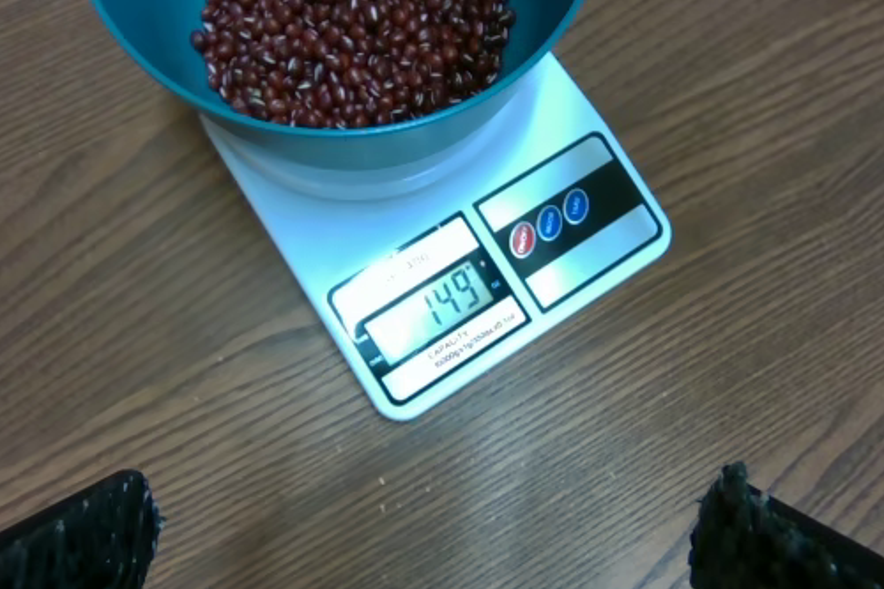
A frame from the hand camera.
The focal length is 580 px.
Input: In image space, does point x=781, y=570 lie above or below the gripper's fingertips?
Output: below
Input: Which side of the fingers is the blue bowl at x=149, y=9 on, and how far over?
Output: left: 4 inches
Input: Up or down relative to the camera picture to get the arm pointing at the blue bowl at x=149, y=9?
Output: up
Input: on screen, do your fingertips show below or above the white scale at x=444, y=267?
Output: below
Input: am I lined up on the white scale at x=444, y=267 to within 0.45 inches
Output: no
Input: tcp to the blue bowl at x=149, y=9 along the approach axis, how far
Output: 6 inches
